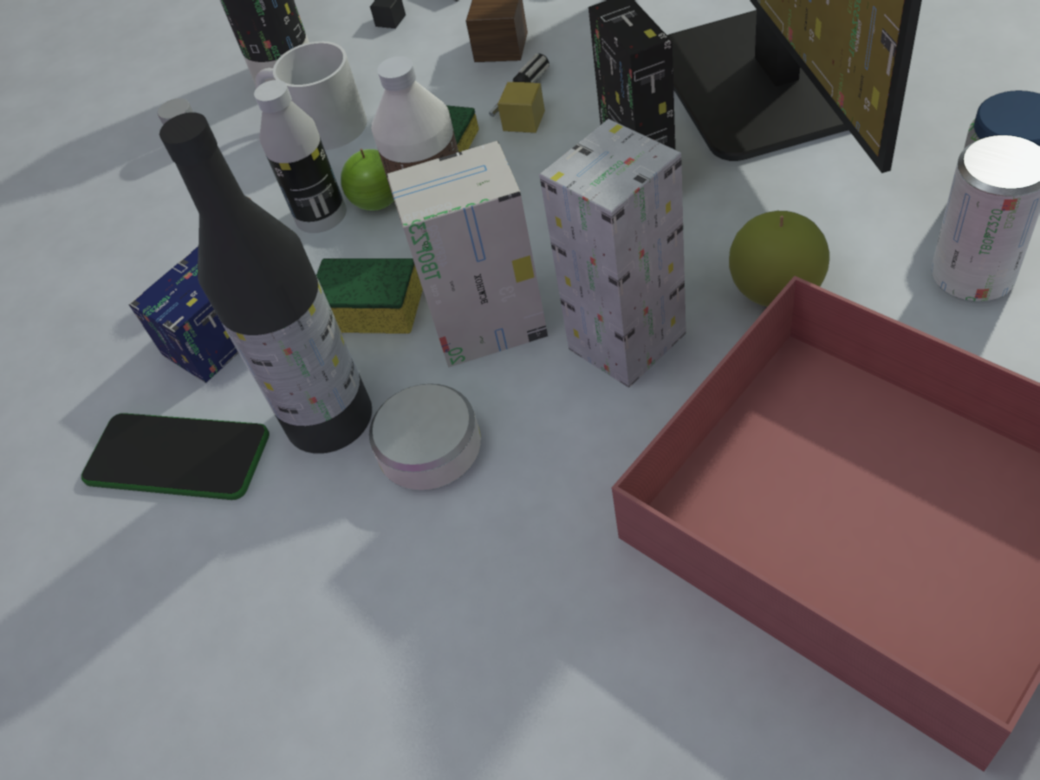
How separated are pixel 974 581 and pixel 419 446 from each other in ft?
1.324

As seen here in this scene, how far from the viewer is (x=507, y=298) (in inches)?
32.19

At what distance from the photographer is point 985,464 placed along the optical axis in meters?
0.727

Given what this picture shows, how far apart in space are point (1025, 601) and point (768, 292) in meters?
0.295

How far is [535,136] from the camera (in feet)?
3.400

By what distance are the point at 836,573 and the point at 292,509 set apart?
41.4 cm

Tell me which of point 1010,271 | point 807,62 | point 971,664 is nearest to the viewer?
point 971,664

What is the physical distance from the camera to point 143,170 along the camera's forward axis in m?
1.101

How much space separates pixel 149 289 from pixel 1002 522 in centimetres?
70.4

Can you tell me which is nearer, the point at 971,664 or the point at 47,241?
the point at 971,664

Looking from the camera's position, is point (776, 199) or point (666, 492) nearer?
point (666, 492)

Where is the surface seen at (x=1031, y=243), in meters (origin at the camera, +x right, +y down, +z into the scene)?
(0.434, -0.124, 0.850)

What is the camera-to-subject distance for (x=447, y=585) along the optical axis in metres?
0.734

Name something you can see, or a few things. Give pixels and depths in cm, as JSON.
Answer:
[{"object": "bottle", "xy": [269, 299], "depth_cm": 68.5}]

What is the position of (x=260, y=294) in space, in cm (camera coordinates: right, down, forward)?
(-17.6, -6.5, 67.9)

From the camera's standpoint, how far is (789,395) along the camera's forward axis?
78.8cm

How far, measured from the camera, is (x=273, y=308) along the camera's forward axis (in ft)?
2.272

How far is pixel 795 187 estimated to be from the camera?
3.064 ft
